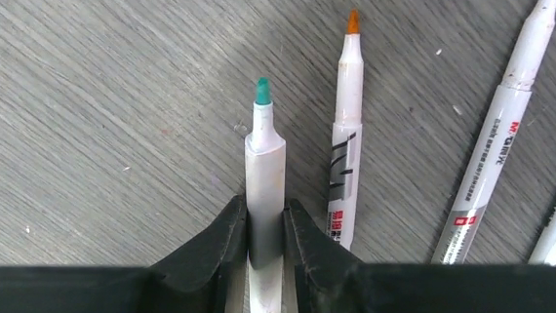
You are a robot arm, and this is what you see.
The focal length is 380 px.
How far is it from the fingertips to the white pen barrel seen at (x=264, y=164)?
4 cm
